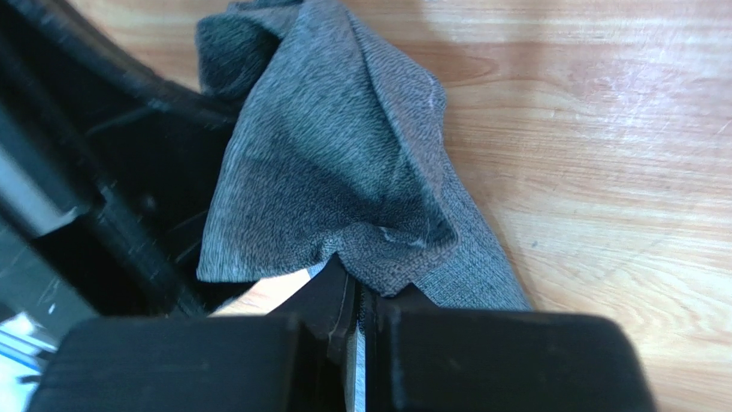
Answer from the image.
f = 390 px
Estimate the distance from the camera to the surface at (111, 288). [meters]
0.094 m

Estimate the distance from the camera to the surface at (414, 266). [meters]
0.108 m

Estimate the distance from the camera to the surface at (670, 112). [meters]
0.118 m

